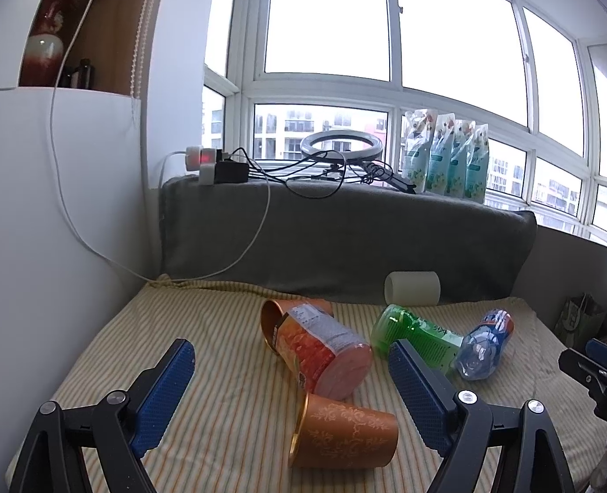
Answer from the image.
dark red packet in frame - no
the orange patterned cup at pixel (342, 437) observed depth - 165 mm
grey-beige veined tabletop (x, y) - not found
